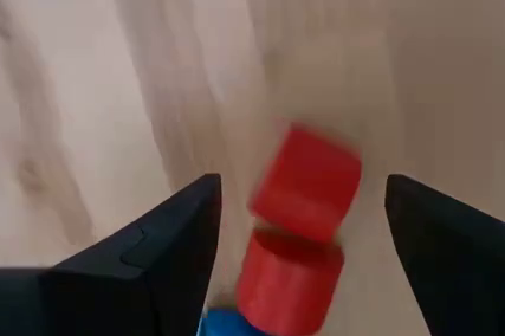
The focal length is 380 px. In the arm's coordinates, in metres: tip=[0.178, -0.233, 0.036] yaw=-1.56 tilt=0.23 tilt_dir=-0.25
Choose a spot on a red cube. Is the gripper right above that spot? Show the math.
Red cube: at (306, 181)
Where the gripper would land: (292, 175)
Gap right in the picture ≈ 0.005 m
Gap up in the picture ≈ -0.002 m
Picture right, in the arm's axes = (cos(yaw), sin(yaw)) = (cos(-1.56), sin(-1.56)) = (0.011, -1.000)
Picture up, in the arm's axes = (-sin(yaw), cos(yaw)) = (1.000, 0.011)
Move = gap right * picture right + gap up * picture up = 0.005 * (0.011, -1.000) + (-0.002) * (1.000, 0.011) = (-0.002, -0.005) m
Goal = tip + move = (0.178, -0.233) + (-0.002, -0.005) = (0.176, -0.238) m
Distance to move = sqrt((-0.002)^2 + (-0.005)^2) = 0.005 m
Lined up (within 0.02 m)? 0.005 < 0.02, so yes
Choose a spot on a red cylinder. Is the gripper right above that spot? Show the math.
Red cylinder: at (289, 282)
Where the gripper would land: (292, 175)
Gap right in the picture ≈ -0.001 m
Gap up in the picture ≈ -0.038 m
Picture right, in the arm's axes = (cos(yaw), sin(yaw)) = (cos(-1.56), sin(-1.56)) = (0.011, -1.000)
Picture up, in the arm's axes = (-sin(yaw), cos(yaw)) = (1.000, 0.011)
Move = gap right * picture right + gap up * picture up = -0.001 * (0.011, -1.000) + (-0.038) * (1.000, 0.011) = (-0.038, 0.001) m
Goal = tip + move = (0.178, -0.233) + (-0.038, 0.001) = (0.140, -0.232) m
Distance to move = sqrt((-0.038)^2 + 0.001^2) = 0.038 m
Lined up (within 0.02 m)? 0.038 >= 0.02, so no
